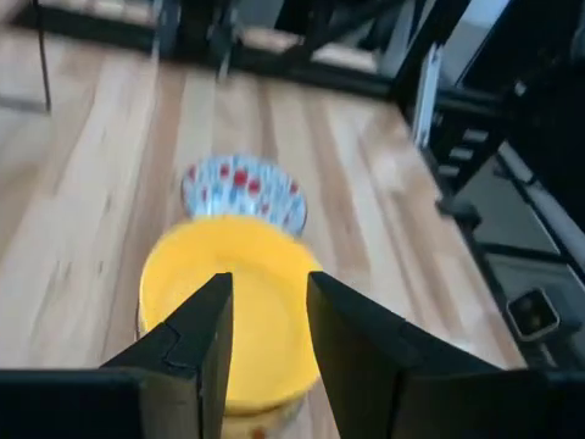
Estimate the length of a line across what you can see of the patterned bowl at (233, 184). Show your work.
Actual span ≈ 12.3 cm
Edges: (182, 180), (304, 201)
Span in pixels = √((304 - 182)² + (201 - 180)²) = 124 px
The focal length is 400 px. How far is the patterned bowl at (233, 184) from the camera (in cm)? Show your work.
Depth = focal length × actual span / span in pixels = 400 × 12.3 / 124 = 39.7 cm
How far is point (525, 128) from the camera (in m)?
0.73
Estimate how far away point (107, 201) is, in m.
0.40
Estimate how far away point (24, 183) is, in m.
0.40
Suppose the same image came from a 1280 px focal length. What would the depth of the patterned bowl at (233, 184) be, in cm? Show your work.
Depth = focal length × actual span / span in pixels = 1280 × 12.3 / 124 = 127.0 cm
